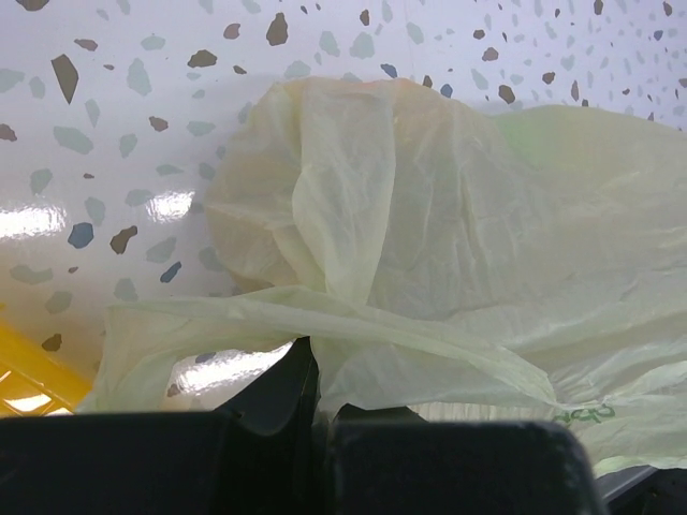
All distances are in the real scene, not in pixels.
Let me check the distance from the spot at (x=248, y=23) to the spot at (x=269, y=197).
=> It comes to 135 millimeters.
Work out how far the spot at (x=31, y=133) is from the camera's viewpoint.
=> Estimated at 232 millimeters.
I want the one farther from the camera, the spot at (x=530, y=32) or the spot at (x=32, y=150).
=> Looks like the spot at (x=530, y=32).
